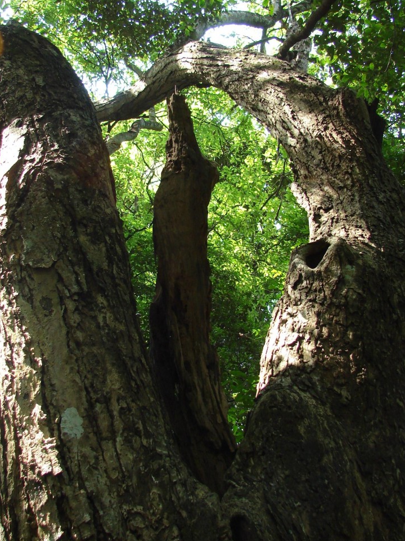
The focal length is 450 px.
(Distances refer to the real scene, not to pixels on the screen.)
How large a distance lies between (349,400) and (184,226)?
1.10 metres

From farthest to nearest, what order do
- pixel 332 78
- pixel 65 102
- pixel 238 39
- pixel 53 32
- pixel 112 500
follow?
pixel 238 39 → pixel 53 32 → pixel 332 78 → pixel 65 102 → pixel 112 500

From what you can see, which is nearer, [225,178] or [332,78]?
[332,78]

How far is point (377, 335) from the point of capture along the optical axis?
184 cm

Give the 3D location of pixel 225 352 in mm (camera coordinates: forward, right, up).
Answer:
(5647, 285, -1025)

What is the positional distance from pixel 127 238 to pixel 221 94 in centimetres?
676

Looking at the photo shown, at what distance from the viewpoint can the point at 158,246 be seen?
7.46 feet

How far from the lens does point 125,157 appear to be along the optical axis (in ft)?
39.8

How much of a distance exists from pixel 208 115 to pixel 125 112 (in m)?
7.24

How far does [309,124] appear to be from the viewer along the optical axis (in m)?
2.68

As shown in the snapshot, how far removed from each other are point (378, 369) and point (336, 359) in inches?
6.3

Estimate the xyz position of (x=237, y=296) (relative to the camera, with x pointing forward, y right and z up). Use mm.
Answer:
(6550, 504, -379)

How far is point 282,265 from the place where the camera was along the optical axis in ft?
29.4

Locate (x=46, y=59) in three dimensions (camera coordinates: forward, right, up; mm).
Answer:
(2419, -861, 1167)

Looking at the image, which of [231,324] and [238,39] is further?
[238,39]

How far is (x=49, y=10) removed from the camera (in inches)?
335

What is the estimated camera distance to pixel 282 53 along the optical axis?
429cm

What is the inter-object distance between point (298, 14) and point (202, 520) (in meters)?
9.23

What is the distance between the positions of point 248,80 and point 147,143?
31.5 feet

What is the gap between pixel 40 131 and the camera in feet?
6.57

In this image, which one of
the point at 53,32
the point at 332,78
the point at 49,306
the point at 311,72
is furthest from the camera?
the point at 311,72

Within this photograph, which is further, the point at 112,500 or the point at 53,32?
the point at 53,32

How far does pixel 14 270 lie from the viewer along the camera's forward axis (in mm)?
1643
